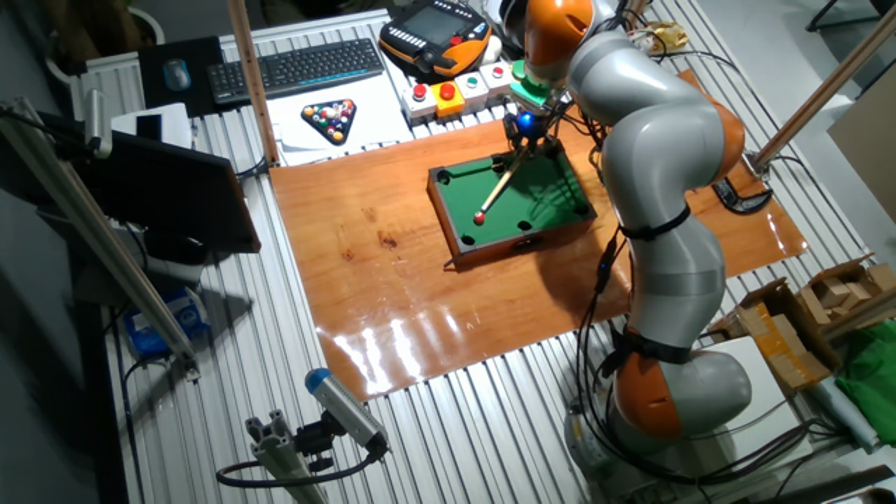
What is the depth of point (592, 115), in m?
1.07
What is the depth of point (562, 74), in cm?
125.9
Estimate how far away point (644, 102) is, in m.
1.01
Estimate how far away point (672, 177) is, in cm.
90.2
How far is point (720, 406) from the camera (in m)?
0.96
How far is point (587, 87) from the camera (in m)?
1.05
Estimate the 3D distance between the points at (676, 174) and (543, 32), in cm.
42.4
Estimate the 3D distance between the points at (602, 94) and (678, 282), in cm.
32.6
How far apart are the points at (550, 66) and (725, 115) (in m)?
0.40
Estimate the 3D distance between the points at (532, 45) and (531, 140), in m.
0.27
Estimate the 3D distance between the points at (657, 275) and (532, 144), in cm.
58.2
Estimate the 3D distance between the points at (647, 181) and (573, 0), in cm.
43.2
